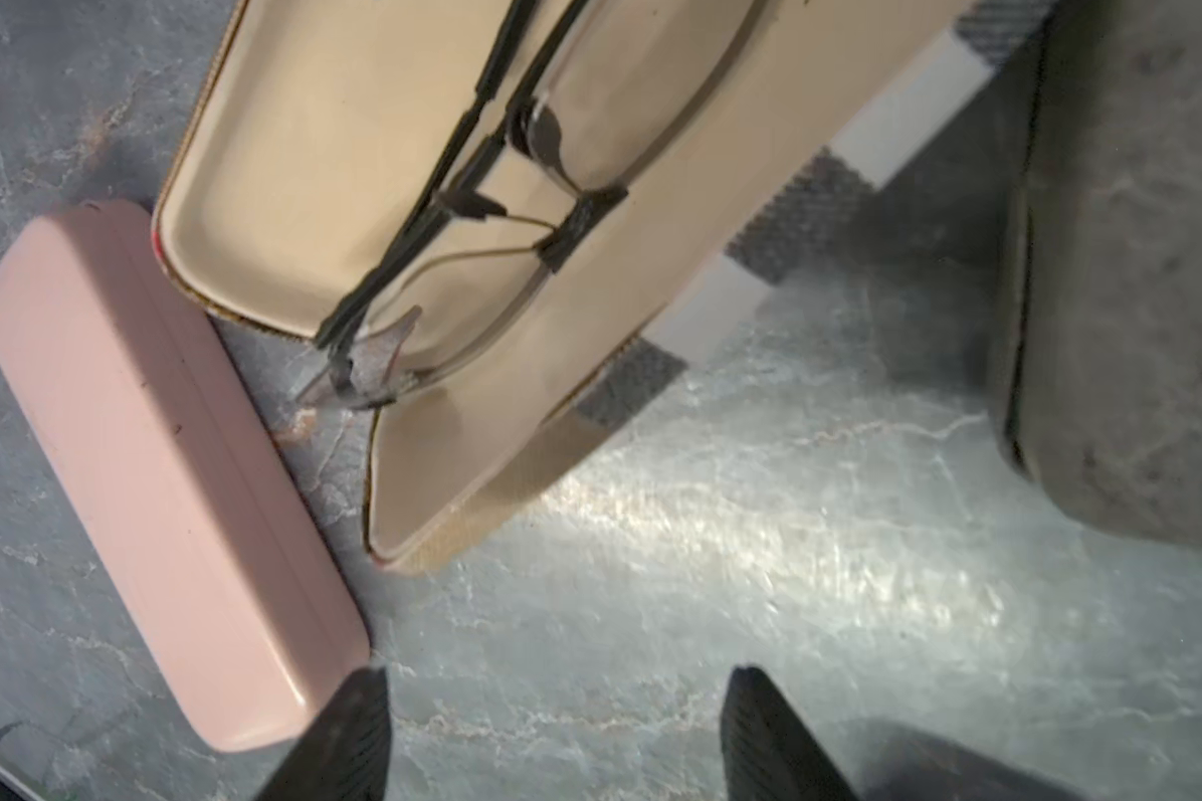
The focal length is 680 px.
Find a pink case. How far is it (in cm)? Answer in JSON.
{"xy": [165, 472], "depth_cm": 19.1}
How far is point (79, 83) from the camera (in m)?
0.21
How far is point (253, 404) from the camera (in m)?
0.21
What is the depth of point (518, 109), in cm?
13.3
